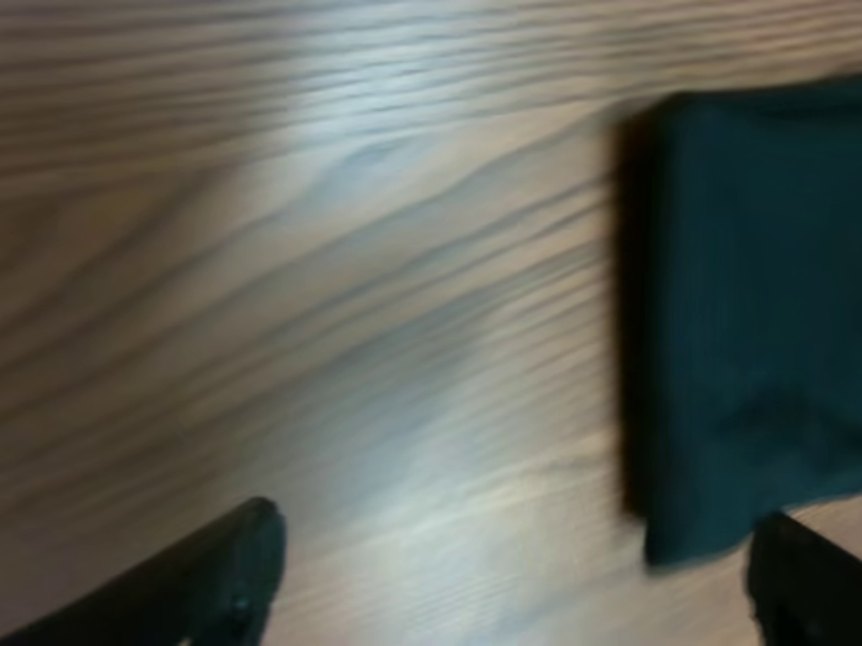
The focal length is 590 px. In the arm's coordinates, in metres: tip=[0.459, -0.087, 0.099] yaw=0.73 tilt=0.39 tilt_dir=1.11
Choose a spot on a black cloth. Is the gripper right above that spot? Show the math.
Black cloth: at (859, 331)
Going straight down, the gripper lands at: (401, 338)
Gap right in the picture ~ 0.193 m
Gap up in the picture ~ -0.016 m
Picture right, in the arm's axes = (cos(yaw), sin(yaw)) = (cos(0.73), sin(0.73)) = (0.745, 0.667)
Picture up, in the arm's axes = (-sin(yaw), cos(yaw)) = (-0.667, 0.745)
Move = gap right * picture right + gap up * picture up = 0.193 * (0.745, 0.667) + (-0.016) * (-0.667, 0.745) = (0.154, 0.117) m
Target = tip + move = (0.459, -0.087) + (0.154, 0.117) = (0.613, 0.030) m
Length of the move = sqrt(0.154**2 + 0.117**2) = 0.193 m
Lined up (within 0.02 m)? 0.193 >= 0.02, so no
